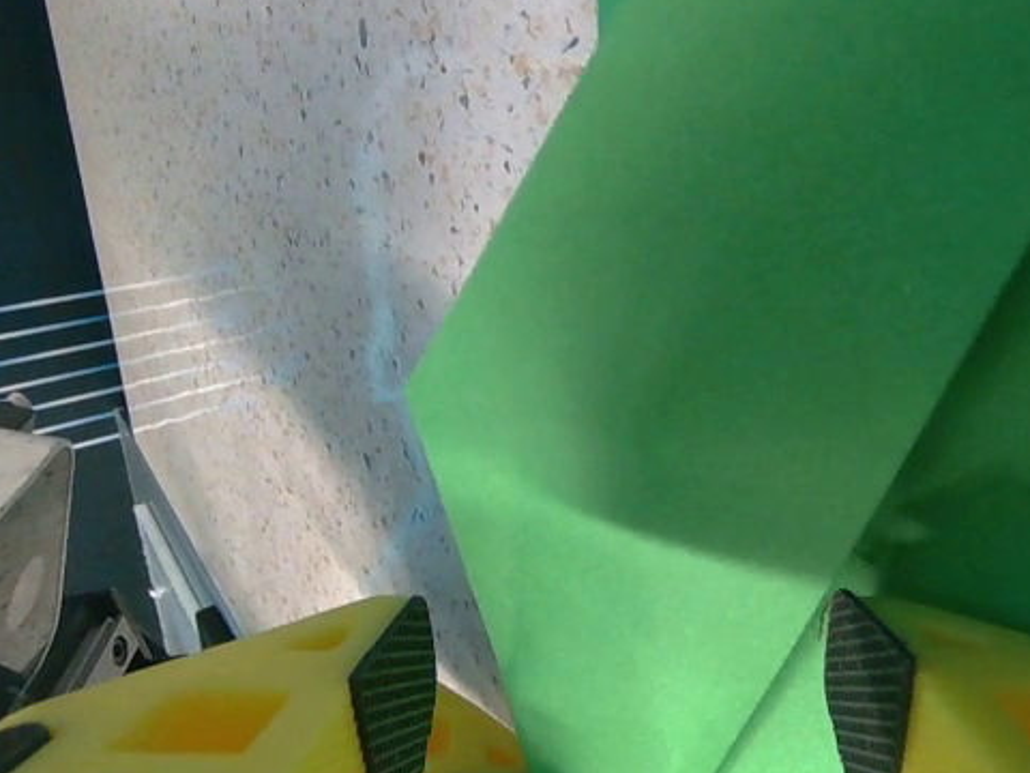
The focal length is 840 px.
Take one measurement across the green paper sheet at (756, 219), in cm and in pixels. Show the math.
Physical size ≈ 4.8 cm
Endpoints: (565, 110), (970, 341)
Size in pixels = √((970 − 565)² + (341 − 110)²) = 466 px
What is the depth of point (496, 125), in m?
0.13
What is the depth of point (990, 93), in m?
0.07
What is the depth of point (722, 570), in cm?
9.9
